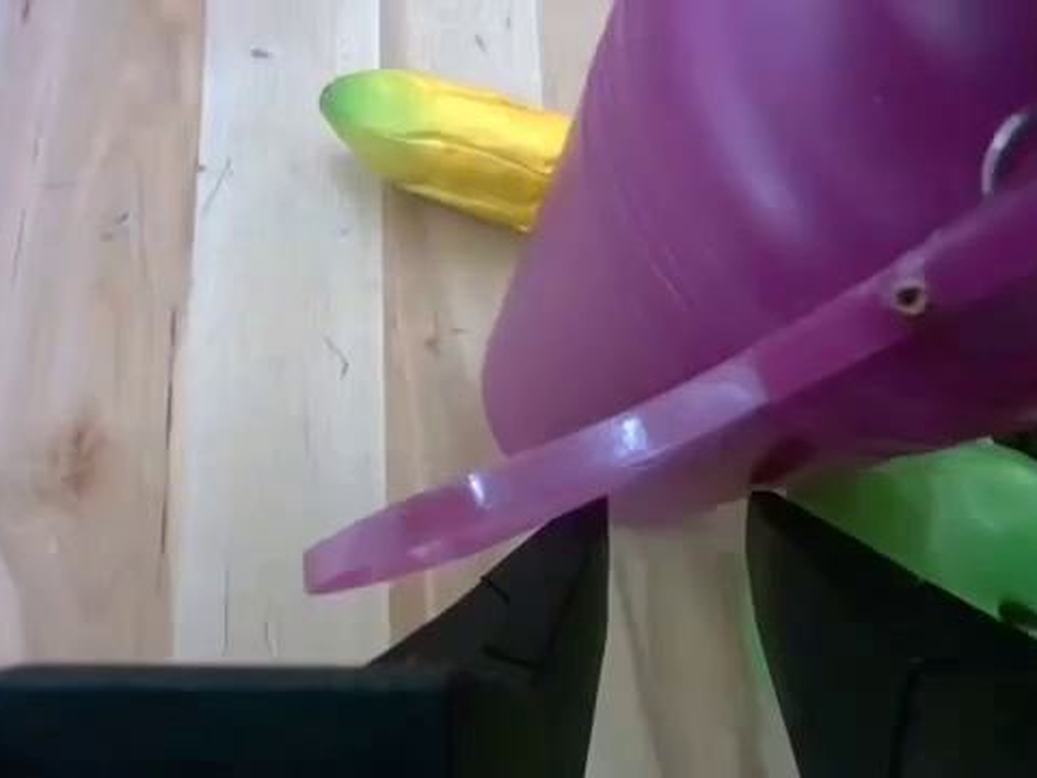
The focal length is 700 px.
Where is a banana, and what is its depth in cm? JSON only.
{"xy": [443, 137], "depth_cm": 16.9}
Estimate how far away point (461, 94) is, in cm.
17.2
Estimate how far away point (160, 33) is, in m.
0.178
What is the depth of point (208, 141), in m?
0.174
